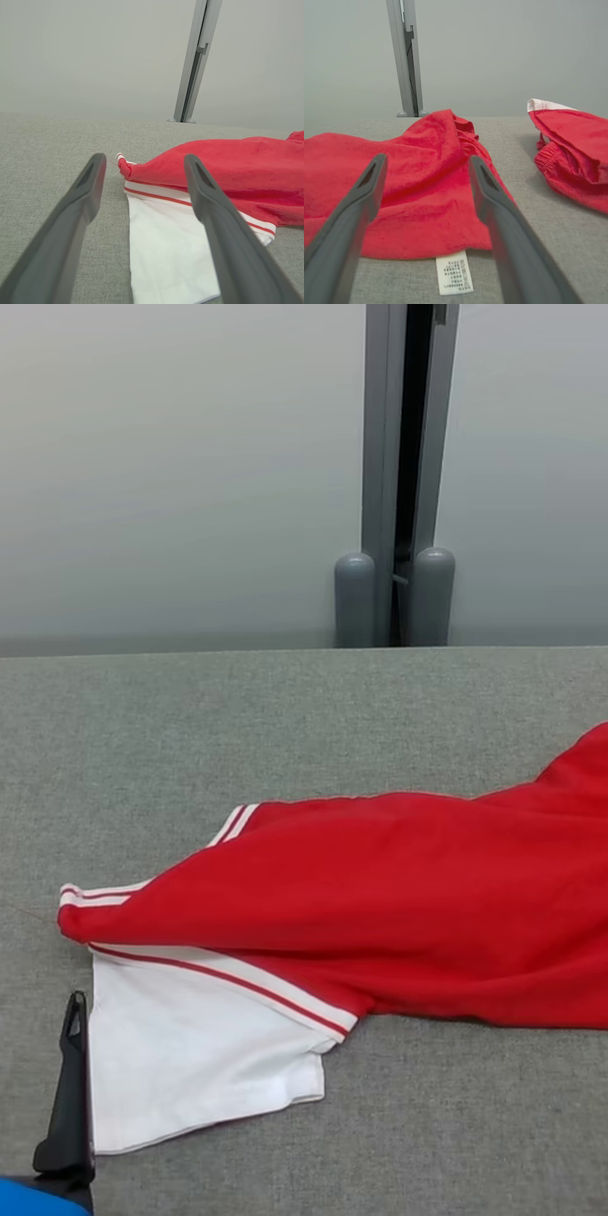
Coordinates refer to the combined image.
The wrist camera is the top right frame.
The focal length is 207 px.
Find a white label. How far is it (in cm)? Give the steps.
Location: (454, 272)
Endpoints: (437, 277), (469, 271)
Size in pixels = sqrt((469 - 437)^2 + (277 - 271)^2) = 33 px
Actual size: about 2.5 cm
Distance = focal length * actual size / size in pixels = 207 * 2.5 / 33 = 15.7 cm
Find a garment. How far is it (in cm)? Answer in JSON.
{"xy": [329, 168], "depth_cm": 20.8}
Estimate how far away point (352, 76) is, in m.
0.664
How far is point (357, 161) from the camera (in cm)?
22.3
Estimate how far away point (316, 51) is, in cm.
63.0
